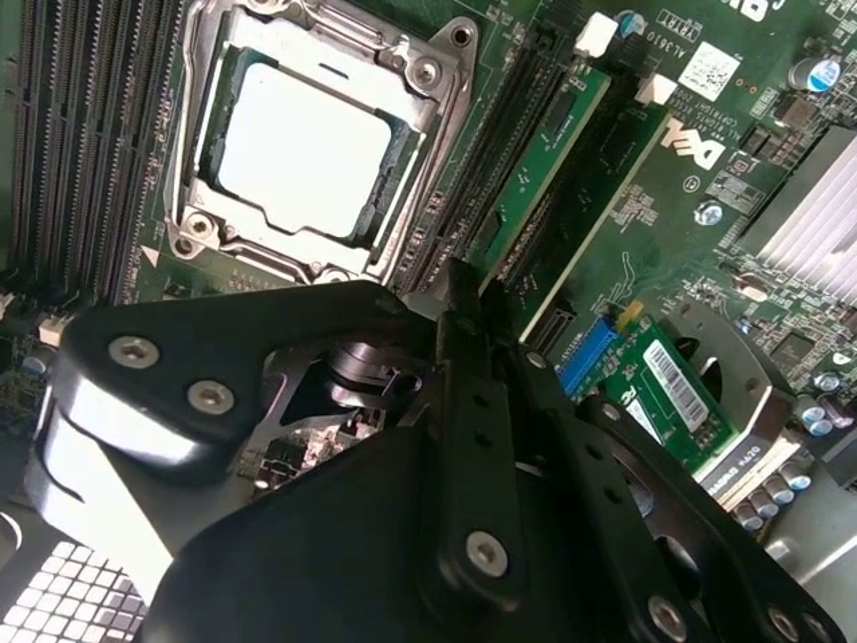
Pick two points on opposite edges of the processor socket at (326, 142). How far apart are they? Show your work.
Real size ≈ 7.7 cm
Endpoints: (181, 123), (443, 158)
Apparent size = √((443 - 181)² + (158 - 123)²) = 264 px
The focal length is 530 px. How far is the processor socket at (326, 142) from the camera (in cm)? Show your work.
Distance from the camera = focal length · real size / apparent size = 530 · 7.7 / 264 = 15.5 cm
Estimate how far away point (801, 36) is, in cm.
14.2
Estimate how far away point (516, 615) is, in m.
0.07
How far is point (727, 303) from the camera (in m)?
0.18
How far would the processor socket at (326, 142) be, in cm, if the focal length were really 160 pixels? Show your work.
Distance from the camera = focal length · real size / apparent size = 160 · 7.7 / 264 = 4.7 cm
